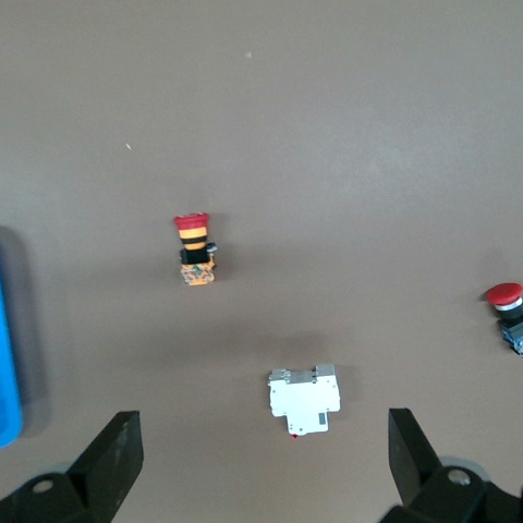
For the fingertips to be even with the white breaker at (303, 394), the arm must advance 11.6in.
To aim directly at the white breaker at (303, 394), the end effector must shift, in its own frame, down.
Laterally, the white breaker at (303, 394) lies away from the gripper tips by 1.0in right.
